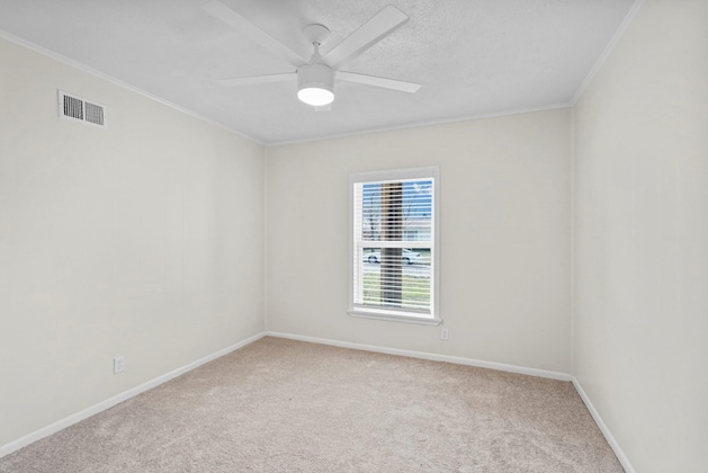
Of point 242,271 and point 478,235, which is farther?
point 242,271

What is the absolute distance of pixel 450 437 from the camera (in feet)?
7.55

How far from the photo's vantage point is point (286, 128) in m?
3.86

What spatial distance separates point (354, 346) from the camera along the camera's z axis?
403 cm

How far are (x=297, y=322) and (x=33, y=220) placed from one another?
276cm

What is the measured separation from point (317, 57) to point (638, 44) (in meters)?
1.65

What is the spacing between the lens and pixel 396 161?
3.80 meters

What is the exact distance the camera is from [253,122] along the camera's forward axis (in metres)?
3.65

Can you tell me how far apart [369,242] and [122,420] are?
8.70 ft

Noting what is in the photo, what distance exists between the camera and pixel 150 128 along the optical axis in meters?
2.99

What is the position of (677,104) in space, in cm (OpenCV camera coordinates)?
(134, -55, 147)

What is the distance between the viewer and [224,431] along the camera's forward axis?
92.4 inches

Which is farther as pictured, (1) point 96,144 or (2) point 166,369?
(2) point 166,369

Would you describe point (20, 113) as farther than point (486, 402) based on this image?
No

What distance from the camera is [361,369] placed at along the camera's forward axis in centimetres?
343

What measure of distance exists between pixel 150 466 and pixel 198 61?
8.22ft

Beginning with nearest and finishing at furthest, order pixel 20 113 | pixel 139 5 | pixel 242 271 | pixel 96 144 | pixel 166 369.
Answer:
pixel 139 5 < pixel 20 113 < pixel 96 144 < pixel 166 369 < pixel 242 271

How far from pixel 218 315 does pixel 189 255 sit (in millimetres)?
780

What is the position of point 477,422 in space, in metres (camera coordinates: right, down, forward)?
(0.86, 1.29, 2.47)

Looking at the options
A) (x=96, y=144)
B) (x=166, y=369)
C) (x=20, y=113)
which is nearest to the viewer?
(x=20, y=113)

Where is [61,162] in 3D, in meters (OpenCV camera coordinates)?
(-1.96, -0.49, 2.36)

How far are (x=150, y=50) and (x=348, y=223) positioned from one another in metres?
2.42

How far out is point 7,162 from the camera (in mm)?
2074
